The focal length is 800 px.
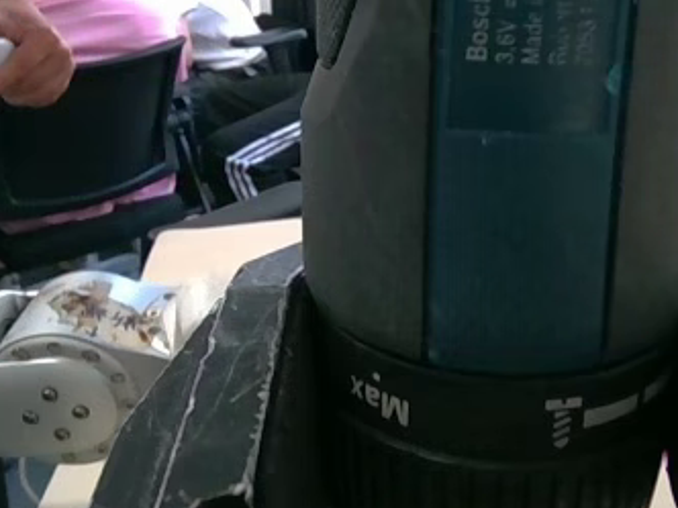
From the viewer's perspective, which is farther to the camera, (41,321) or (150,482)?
(41,321)

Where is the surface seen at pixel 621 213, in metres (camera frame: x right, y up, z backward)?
(0.023, 0.003, -0.065)

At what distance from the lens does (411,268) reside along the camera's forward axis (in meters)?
0.07

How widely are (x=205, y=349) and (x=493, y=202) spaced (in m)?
0.03

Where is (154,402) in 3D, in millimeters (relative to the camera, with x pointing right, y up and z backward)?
(-15, -12, -69)

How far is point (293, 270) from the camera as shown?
0.08 metres

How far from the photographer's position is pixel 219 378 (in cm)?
6.9

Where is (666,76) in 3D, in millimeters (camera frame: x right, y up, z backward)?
(26, 14, -61)

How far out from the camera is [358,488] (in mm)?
84

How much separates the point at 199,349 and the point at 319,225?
0.01 metres

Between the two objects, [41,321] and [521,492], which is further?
[41,321]

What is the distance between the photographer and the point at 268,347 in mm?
71

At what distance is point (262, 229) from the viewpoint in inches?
26.52

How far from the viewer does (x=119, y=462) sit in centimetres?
6.6

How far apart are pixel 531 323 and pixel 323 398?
0.02 m

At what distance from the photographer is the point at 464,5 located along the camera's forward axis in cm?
5.9

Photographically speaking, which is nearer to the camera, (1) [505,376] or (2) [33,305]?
(1) [505,376]

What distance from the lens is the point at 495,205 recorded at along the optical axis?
64 mm

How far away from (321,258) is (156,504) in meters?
0.03

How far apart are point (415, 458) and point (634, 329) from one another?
0.076 feet

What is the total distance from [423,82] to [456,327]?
0.070 ft
